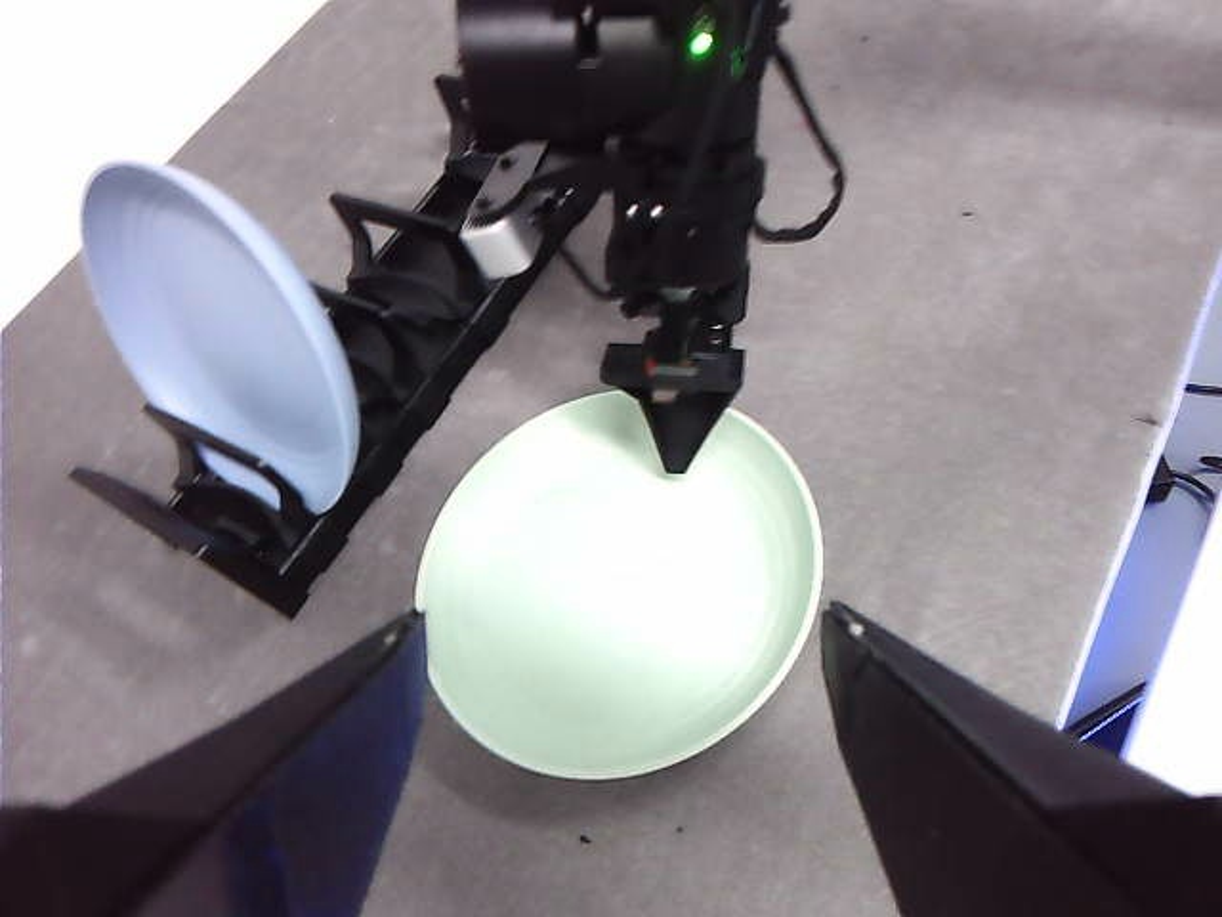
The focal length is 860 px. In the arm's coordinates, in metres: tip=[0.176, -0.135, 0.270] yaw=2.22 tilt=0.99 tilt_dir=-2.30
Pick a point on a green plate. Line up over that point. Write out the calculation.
Green plate: pixel (611, 629)
Spot straight below the gripper: (819, 894)
Offset right in the image ≈ -0.085 m
Offset up in the image ≈ 0.120 m
Image right, in the arm's axes = (cos(yaw), sin(yaw)) = (cos(2.22), sin(2.22)) = (-0.605, 0.797)
Image up, in the arm's axes = (-sin(yaw), cos(yaw)) = (-0.797, -0.605)
Move = offset right * image right + offset up * image up = -0.085 * (-0.605, 0.797) + 0.120 * (-0.797, -0.605) = (-0.044, -0.140) m
New position = tip + move = (0.176, -0.135) + (-0.044, -0.140) = (0.132, -0.275) m
Length of the move = sqrt((-0.044)^2 + (-0.140)^2) = 0.147 m
Already lined up (within 0.02 m)? 0.147 >= 0.02, so no
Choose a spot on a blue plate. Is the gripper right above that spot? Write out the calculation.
Blue plate: pixel (212, 318)
Spot straight below the gripper: (819, 894)
Offset right in the image ≈ -0.278 m
Offset up in the image ≈ 0.279 m
Image right, in the arm's axes = (cos(yaw), sin(yaw)) = (cos(2.22), sin(2.22)) = (-0.605, 0.797)
Image up, in the arm's axes = (-sin(yaw), cos(yaw)) = (-0.797, -0.605)
Move = offset right * image right + offset up * image up = -0.278 * (-0.605, 0.797) + 0.279 * (-0.797, -0.605) = (-0.054, -0.390) m
New position = tip + move = (0.176, -0.135) + (-0.054, -0.390) = (0.122, -0.525) m
Length of the move = sqrt((-0.054)^2 + (-0.390)^2) = 0.394 m
Lined up (within 0.02 m)? 0.394 >= 0.02, so no
